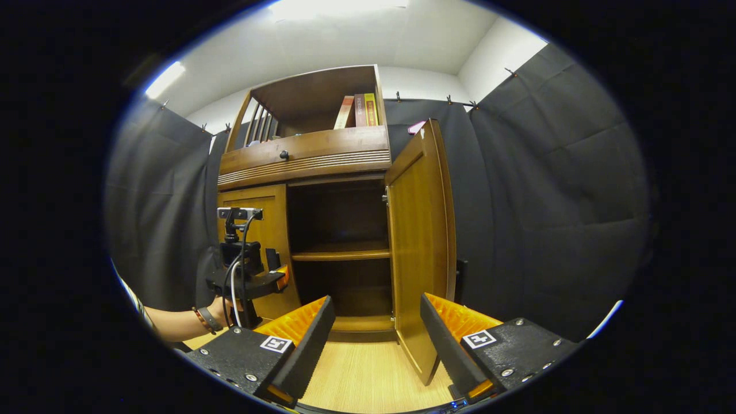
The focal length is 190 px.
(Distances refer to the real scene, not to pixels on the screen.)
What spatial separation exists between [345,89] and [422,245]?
849 millimetres

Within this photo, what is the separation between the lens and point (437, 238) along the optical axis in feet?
0.584

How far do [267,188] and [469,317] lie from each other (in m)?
0.540

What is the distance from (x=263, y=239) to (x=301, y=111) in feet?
2.620

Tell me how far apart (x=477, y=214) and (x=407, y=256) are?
786 mm

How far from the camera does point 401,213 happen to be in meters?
0.331

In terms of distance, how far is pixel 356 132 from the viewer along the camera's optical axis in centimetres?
46.8

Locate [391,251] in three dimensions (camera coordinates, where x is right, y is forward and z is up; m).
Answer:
(0.054, 0.441, -0.112)

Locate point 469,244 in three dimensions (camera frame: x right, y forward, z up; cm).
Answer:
(53.9, 87.4, -19.9)

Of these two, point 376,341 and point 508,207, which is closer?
point 376,341

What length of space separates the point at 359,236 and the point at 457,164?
2.296 feet

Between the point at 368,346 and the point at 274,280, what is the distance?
0.417 meters

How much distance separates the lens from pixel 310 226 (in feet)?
2.698

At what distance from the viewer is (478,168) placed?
2.985 ft

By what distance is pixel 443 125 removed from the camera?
3.147ft

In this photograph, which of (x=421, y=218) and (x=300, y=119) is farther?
(x=300, y=119)

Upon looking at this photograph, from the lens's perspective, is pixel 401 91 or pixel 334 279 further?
pixel 401 91

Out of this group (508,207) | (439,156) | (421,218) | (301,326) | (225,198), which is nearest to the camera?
(301,326)

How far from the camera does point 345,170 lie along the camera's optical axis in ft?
1.512

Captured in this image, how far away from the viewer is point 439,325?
90mm

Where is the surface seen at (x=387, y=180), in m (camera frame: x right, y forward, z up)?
(0.043, 0.427, 0.082)

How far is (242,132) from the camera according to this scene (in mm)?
922

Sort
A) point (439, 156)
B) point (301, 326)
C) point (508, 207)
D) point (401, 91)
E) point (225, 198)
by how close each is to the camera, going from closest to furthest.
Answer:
point (301, 326)
point (439, 156)
point (225, 198)
point (508, 207)
point (401, 91)
